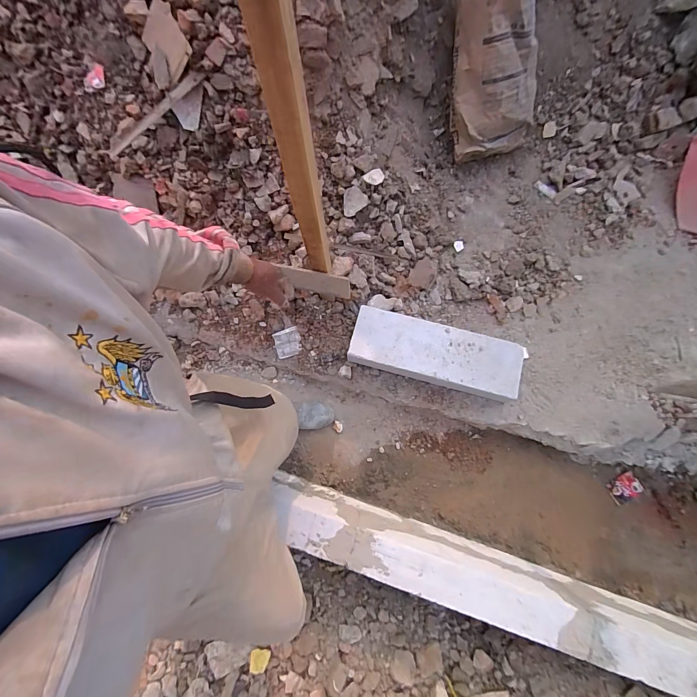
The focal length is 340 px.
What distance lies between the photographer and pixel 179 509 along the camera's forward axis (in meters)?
0.267

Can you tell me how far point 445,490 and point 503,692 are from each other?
55.0 centimetres

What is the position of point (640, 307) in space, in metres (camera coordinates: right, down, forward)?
(1.183, -0.166, 1.386)

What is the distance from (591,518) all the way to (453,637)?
64.4 centimetres

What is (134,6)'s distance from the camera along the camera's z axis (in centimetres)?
106.4

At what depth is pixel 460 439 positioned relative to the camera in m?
1.353

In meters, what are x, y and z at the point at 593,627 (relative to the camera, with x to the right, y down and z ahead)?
(0.596, 0.679, 0.833)

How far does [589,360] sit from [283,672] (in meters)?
1.498

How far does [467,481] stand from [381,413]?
16.34 inches

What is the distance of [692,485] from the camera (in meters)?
1.279

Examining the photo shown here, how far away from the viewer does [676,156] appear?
160.7 centimetres

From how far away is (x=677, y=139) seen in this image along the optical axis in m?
1.589

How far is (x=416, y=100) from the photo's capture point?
149.9 cm

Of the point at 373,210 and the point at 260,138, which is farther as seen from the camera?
the point at 373,210

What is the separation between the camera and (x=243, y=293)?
4.461 ft

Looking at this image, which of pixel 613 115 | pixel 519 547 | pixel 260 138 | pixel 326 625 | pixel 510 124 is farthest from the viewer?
pixel 613 115

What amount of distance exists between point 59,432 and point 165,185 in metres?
1.338

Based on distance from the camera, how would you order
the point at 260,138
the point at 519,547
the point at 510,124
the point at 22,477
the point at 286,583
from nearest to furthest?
1. the point at 22,477
2. the point at 286,583
3. the point at 260,138
4. the point at 519,547
5. the point at 510,124

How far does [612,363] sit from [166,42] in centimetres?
189.7

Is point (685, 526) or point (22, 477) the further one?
point (685, 526)

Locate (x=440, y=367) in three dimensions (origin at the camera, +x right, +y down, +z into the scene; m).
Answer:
(0.326, 0.069, 1.219)

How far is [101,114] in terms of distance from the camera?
1.219 meters

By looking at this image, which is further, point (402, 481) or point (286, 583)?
point (402, 481)
